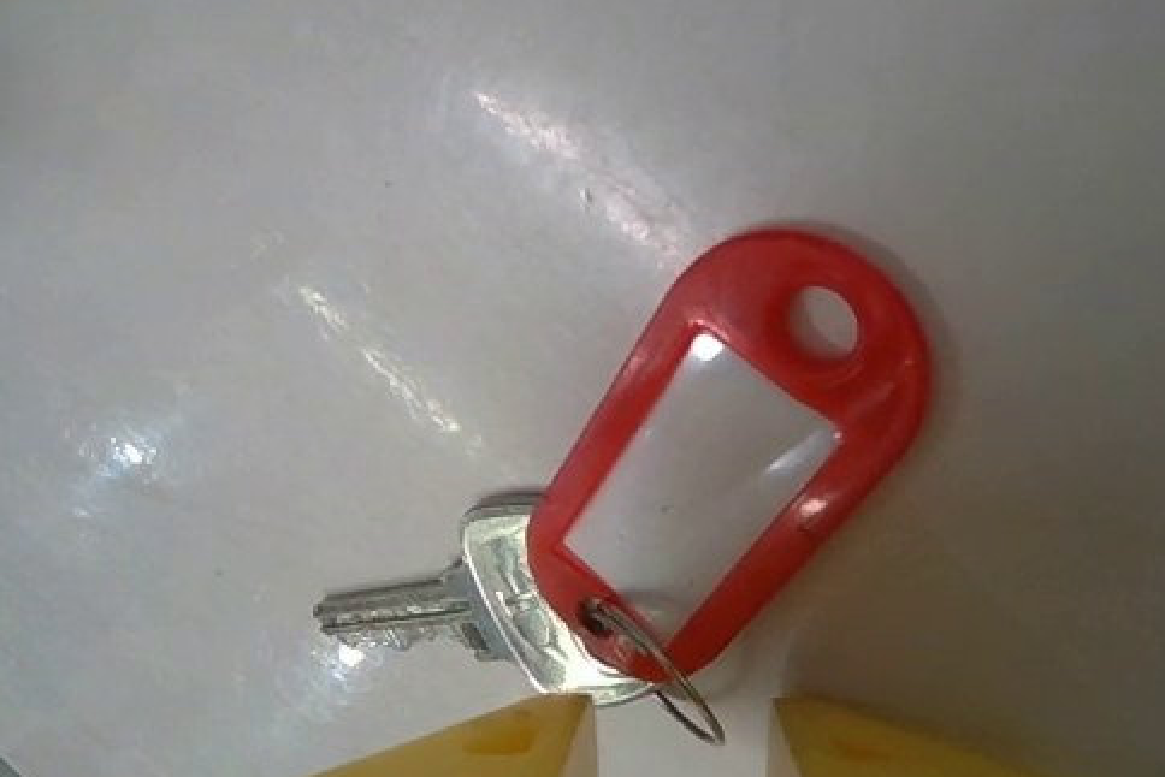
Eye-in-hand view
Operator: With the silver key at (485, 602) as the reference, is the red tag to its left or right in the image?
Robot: right
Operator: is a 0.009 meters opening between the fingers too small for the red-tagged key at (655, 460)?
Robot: yep
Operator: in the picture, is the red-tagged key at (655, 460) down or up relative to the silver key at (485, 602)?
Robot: up
